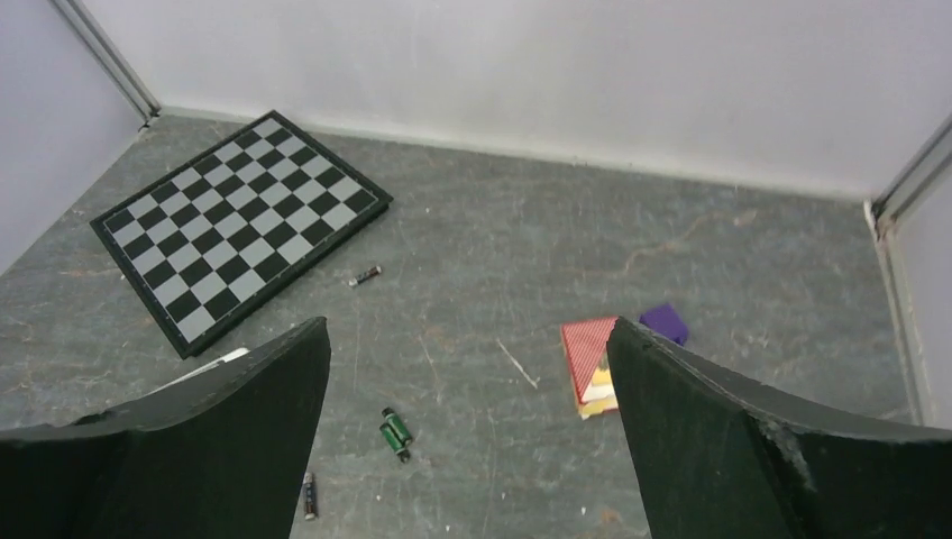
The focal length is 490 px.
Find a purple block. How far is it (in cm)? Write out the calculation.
Position in the image: (669, 319)
Opposite edges: (649, 310), (687, 333)
Apparent size = sqrt((687 - 649)**2 + (333 - 310)**2) = 44 px
Physical size ~ 4.3 cm
Depth = focal length * physical size / apparent size = 490 * 4.3 / 44 = 47.9 cm
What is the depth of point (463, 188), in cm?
67.6
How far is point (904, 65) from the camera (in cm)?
48.7
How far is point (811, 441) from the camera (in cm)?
6.0
